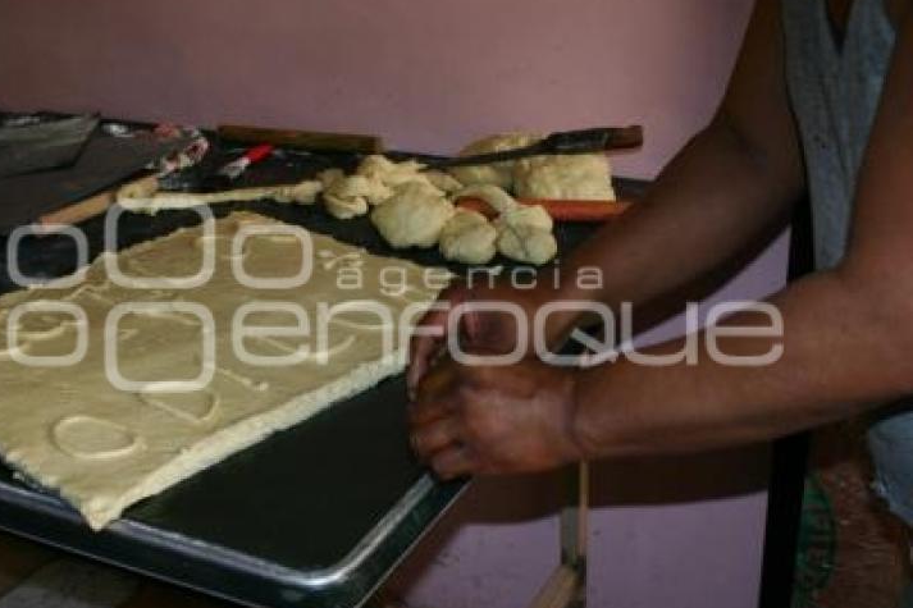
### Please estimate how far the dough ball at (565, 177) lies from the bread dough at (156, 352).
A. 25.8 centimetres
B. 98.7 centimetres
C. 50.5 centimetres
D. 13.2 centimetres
C. 50.5 centimetres

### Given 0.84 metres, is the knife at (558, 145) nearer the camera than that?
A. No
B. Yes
A. No

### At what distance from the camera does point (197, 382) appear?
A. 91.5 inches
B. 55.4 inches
B. 55.4 inches

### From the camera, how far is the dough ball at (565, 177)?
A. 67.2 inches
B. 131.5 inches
A. 67.2 inches

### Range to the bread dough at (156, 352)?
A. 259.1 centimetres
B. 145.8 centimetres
B. 145.8 centimetres

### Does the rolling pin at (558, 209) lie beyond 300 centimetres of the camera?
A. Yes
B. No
B. No

